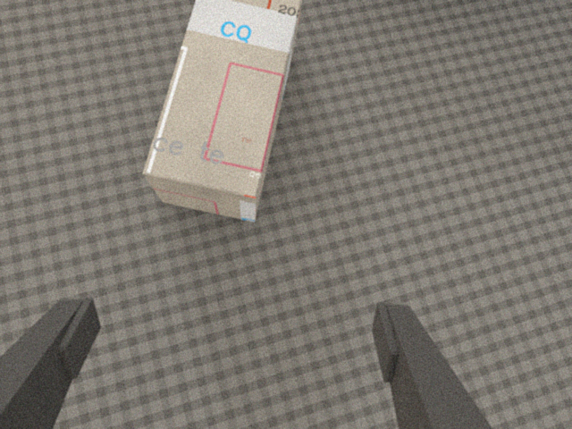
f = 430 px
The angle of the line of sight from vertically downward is 15 degrees.
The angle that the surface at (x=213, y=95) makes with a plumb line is 90 degrees.
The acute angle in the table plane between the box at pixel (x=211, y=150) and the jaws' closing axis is 79 degrees.
